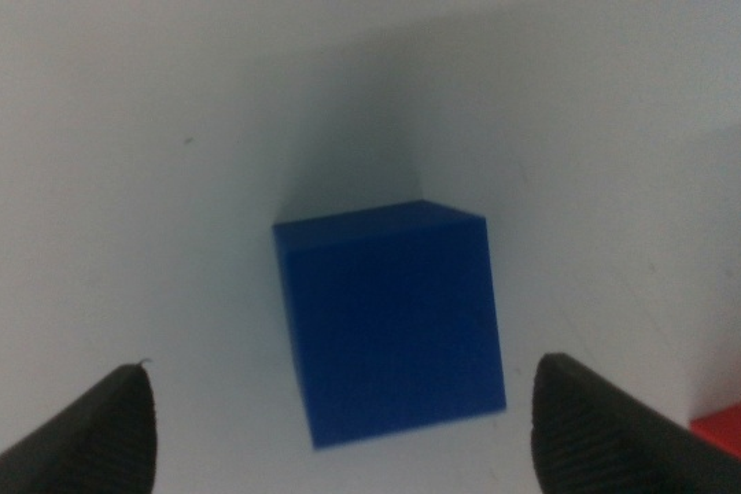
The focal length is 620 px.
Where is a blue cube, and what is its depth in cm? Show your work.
Pixel: (390, 323)
Edge pixels: (291, 337), (495, 303)
Size in the image = √((495 - 291)² + (337 - 303)²) = 207 px
Physical size ≈ 5.1 cm
Distance = focal length × physical size / size in the image = 620 × 5.1 / 207 = 15.3 cm
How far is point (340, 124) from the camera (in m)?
0.189
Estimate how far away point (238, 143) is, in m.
0.187
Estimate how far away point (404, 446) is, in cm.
21.1
